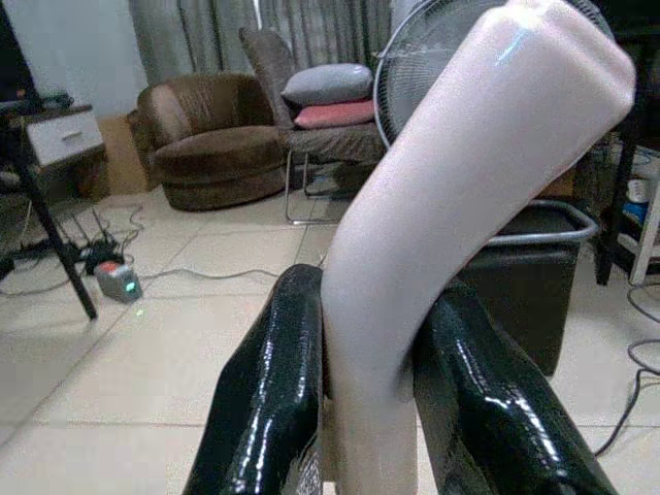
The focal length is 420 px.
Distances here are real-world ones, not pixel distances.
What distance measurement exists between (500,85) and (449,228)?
23 mm

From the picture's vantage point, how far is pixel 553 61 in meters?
0.06

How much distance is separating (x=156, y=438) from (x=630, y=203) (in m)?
1.31

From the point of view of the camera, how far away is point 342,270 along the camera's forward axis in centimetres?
7.5

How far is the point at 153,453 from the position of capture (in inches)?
31.65

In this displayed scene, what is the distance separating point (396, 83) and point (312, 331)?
0.81 metres

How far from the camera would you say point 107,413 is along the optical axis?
902mm

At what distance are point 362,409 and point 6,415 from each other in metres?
1.18

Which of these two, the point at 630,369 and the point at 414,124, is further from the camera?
the point at 630,369

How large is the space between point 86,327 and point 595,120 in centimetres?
139.4

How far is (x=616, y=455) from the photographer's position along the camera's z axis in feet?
2.29

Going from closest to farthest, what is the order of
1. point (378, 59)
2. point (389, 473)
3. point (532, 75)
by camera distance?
point (532, 75) < point (389, 473) < point (378, 59)

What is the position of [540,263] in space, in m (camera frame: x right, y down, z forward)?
(0.391, 0.035, 0.773)

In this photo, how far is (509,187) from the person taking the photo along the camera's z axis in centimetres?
6.5

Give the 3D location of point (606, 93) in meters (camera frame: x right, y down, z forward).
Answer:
(0.041, -0.023, 0.062)

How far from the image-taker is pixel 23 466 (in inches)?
32.00

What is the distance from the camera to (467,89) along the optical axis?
0.206 feet

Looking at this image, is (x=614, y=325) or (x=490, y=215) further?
(x=614, y=325)

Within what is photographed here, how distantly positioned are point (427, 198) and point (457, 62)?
0.071 feet

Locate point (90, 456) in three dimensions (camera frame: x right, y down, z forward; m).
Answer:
(-0.472, 0.415, 0.813)

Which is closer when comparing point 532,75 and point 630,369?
point 532,75

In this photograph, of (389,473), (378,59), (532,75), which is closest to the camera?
(532,75)

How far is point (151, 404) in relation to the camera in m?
0.91
